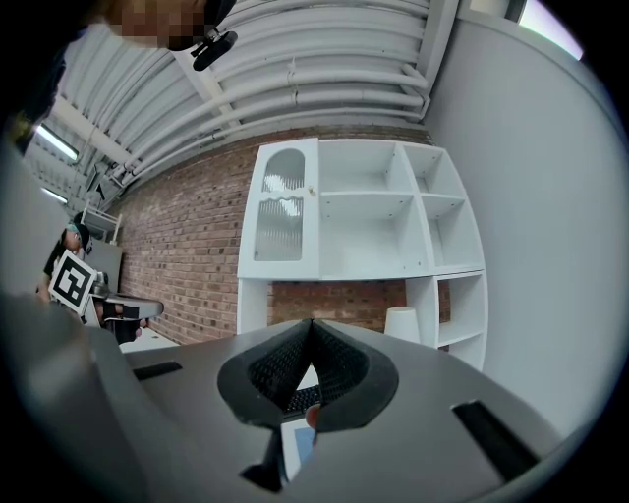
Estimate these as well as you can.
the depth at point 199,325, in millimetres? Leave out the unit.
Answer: 787
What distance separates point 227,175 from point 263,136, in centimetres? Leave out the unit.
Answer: 49.8
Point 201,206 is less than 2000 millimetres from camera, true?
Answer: Yes
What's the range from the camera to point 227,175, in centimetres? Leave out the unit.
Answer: 104.5
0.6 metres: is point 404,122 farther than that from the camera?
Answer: Yes
